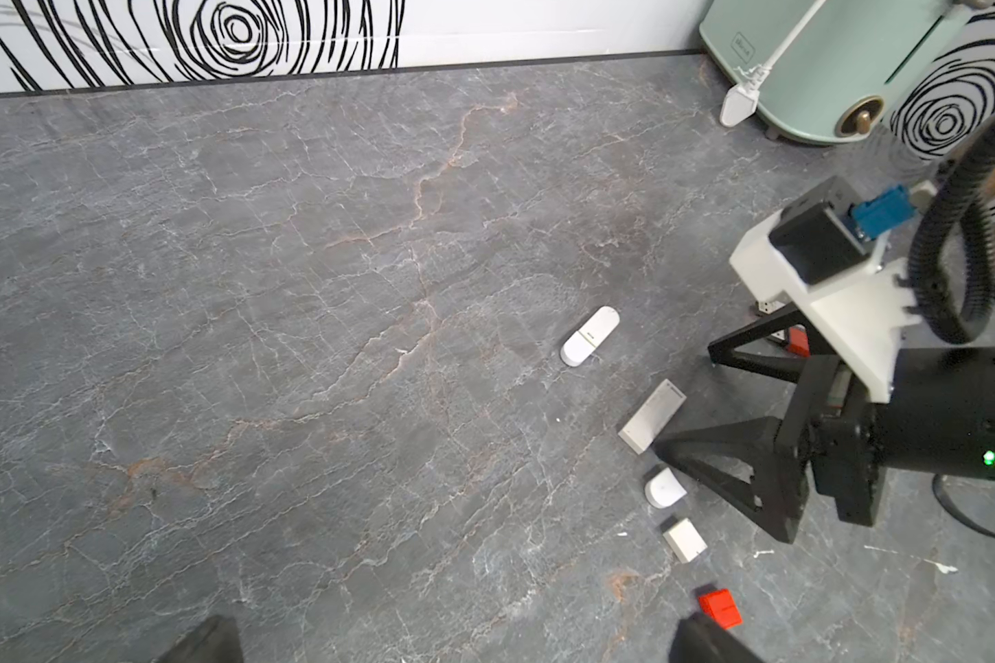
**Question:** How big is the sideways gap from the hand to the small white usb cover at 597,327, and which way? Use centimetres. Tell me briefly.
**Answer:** Approximately 10.2 cm to the right.

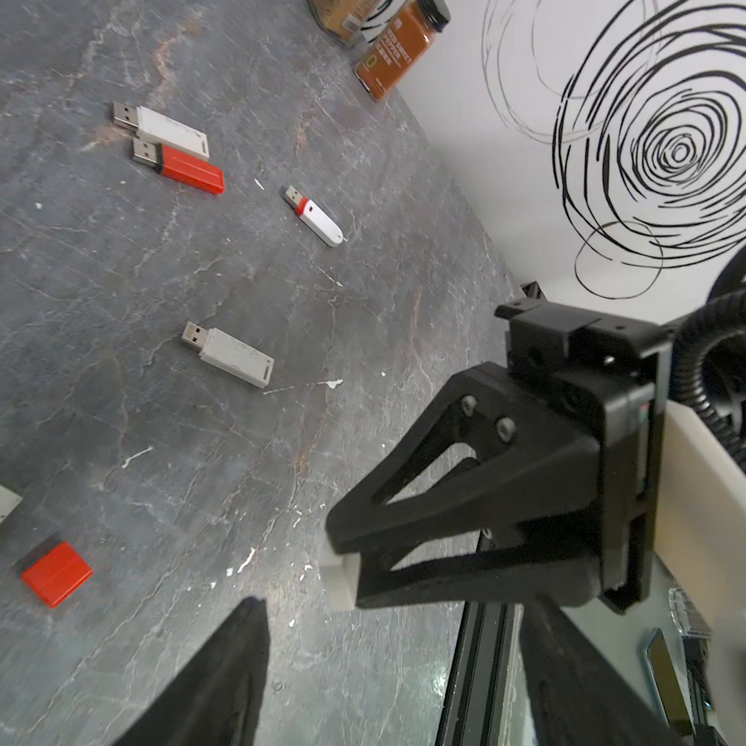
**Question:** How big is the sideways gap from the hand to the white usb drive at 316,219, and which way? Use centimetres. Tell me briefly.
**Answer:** Approximately 6.1 cm to the left.

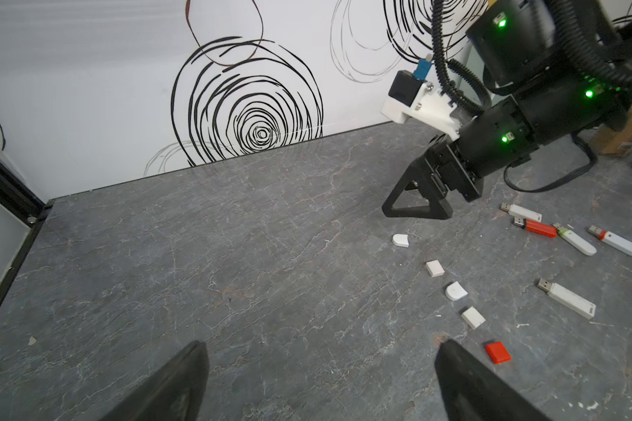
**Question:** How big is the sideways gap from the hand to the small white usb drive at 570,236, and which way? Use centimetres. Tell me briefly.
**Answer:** Approximately 36.2 cm to the right.

